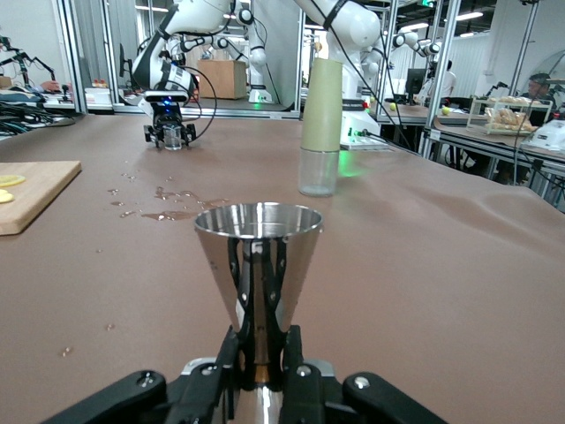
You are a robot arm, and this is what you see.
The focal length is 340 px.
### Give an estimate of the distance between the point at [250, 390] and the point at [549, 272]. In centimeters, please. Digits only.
43.0

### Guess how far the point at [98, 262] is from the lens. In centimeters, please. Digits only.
36.9

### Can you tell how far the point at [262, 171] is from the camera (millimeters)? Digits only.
776

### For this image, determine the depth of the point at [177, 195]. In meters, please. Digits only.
0.591

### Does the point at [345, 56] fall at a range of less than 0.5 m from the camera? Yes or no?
No.

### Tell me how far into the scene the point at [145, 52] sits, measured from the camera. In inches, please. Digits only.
36.8

